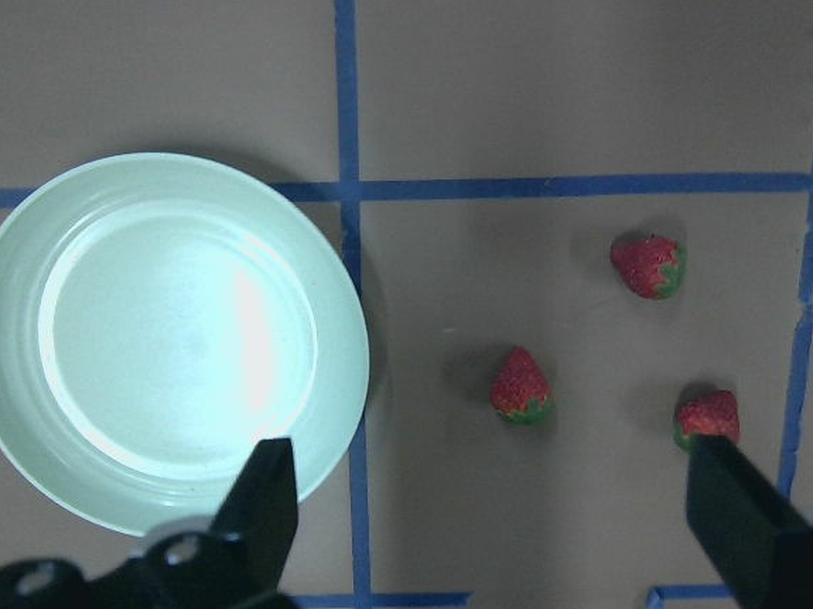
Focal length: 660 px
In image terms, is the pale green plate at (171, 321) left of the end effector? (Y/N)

Y

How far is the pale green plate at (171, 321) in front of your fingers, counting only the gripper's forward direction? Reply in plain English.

Ignoring sideways offset, the pale green plate at (171, 321) is ahead of the fingertips along the gripper's axis by 176 mm.

